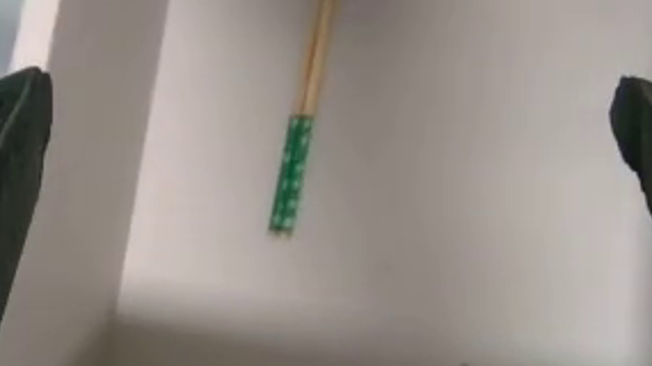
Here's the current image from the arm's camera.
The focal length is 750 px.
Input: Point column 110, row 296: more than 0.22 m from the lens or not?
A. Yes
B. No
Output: A
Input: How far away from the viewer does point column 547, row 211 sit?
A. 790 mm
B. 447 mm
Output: B
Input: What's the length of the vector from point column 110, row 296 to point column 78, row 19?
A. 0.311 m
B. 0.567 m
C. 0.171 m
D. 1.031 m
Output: C
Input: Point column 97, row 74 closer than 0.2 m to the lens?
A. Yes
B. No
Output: B
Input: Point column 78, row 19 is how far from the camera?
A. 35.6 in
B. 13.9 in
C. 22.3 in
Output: B
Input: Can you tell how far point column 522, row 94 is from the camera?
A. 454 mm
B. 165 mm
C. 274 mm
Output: A
